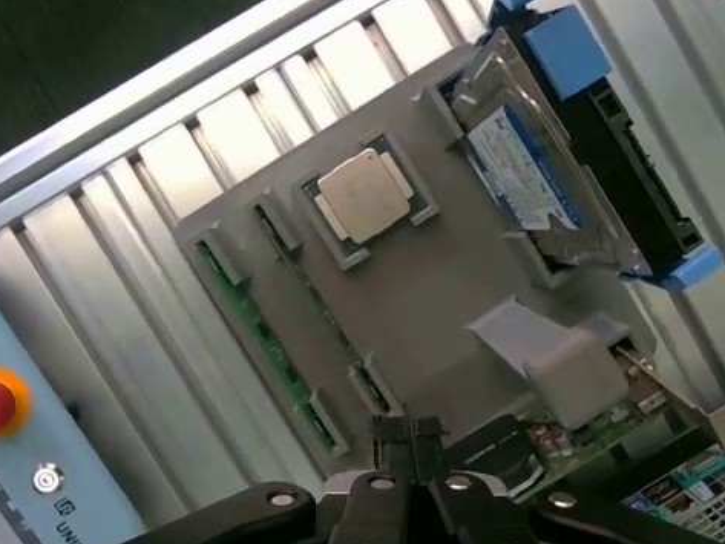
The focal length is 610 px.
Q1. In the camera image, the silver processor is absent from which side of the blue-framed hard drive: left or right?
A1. Right

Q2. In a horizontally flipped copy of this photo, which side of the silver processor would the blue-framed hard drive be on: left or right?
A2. Left

